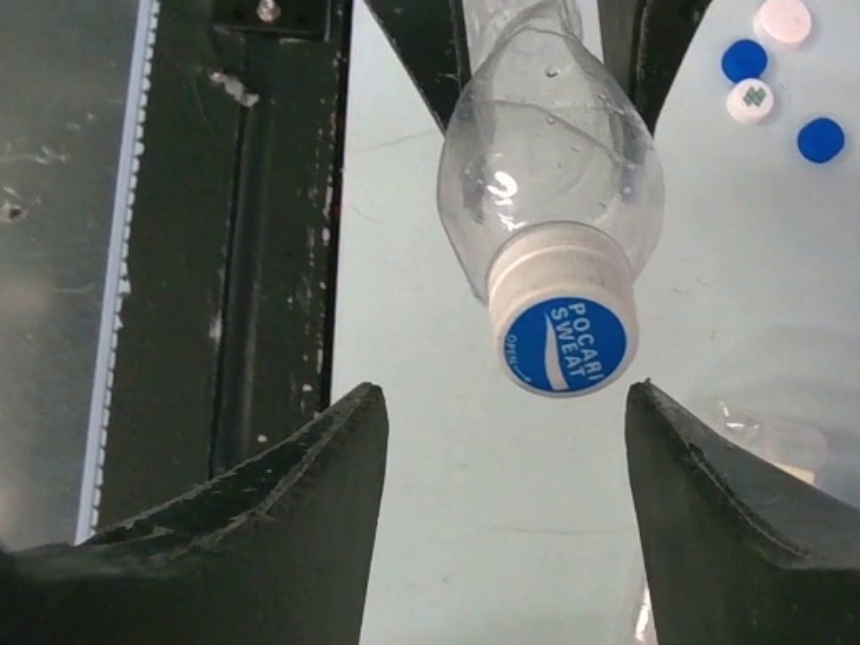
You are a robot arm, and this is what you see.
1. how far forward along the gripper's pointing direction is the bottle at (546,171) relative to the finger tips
4.7 cm from the fingertips.
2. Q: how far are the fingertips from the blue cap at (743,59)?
44.2 cm away.
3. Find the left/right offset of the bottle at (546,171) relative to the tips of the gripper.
1.0 cm to the right to line up with the bottle at (546,171).
